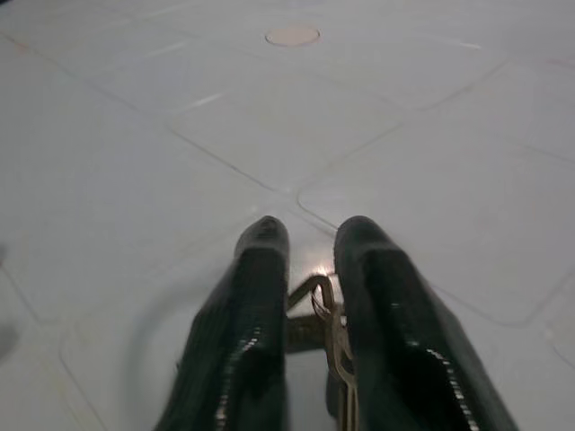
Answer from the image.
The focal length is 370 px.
**10 centimeters: is pixel (430, 311) farther than that from the camera?**
No.

**So how far away from us is the keys at pixel (334, 335) in this picture? No need to be exact.**
Approximately 12 centimeters.

**Between pixel (448, 339) and pixel (560, 66), which is further from where the shot was taken?**
I think pixel (560, 66).

**Measure the straight-line distance from the keys at pixel (334, 335) to pixel (360, 170). No need to be exact.**
roughly 9 centimeters

